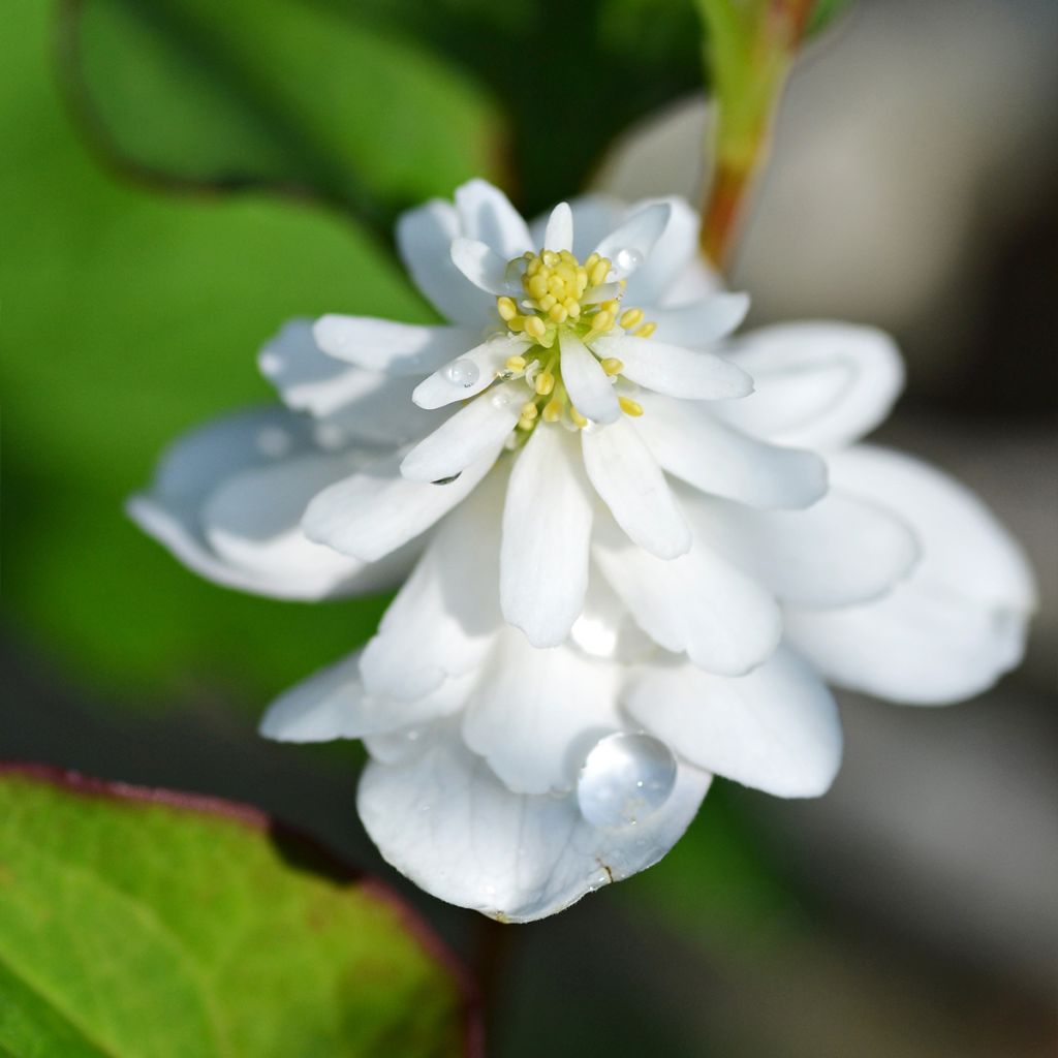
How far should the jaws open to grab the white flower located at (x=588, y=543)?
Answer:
1.3 inches
